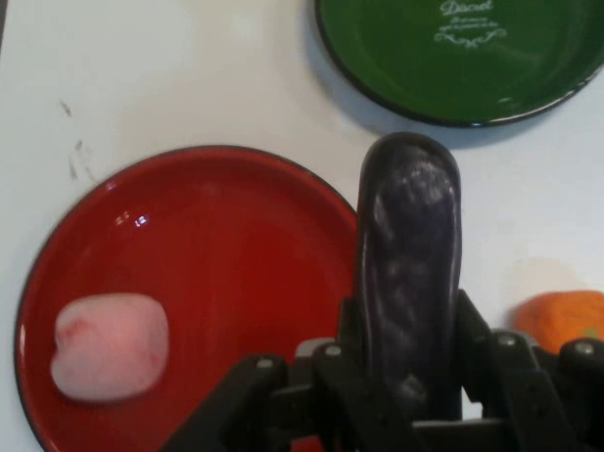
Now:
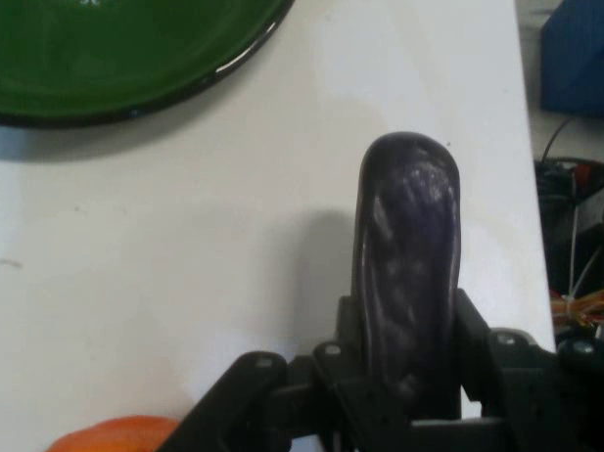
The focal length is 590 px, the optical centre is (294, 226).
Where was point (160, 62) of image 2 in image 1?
[526, 79]
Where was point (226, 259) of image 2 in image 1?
[587, 199]
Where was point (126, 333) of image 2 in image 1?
[534, 245]
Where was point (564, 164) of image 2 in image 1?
out of view
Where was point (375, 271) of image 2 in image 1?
moved
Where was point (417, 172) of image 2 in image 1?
moved
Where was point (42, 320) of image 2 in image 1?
[482, 240]
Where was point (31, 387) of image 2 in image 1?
[485, 277]
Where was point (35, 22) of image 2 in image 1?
[441, 63]
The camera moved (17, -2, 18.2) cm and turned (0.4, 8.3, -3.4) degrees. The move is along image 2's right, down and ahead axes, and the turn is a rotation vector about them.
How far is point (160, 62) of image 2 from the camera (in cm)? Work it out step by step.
Match in image 1: (526, 79)
Lens distortion: small
Corrected for the turn = (526, 79) rotated by (-0.4, -8.3, 3.4) degrees = (439, 101)
Parallax in x = 439 - 160 = 279 px
Pixels from centre = 439 - 294 = 145 px
Depth = (focal length * move right - pixels from centre * move ahead) / parallax = (590 * 17 - 145 * 18.2) / 279 = (10030 - 2639) / 279 = 7391 / 279 = 26.5 cm
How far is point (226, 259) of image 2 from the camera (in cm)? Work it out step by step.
Match in image 1: (587, 199)
Lens distortion: small
Corrected for the turn = (587, 199) rotated by (-0.4, -8.3, 3.4) degrees = (488, 219)
Parallax in x = 488 - 226 = 262 px
Pixels from centre = 488 - 294 = 194 px
Depth = (focal length * move right - pixels from centre * move ahead) / parallax = (590 * 17 - 194 * 18.2) / 262 = (10030 - 3530.8) / 262 = 6499.2 / 262 = 24.8 cm
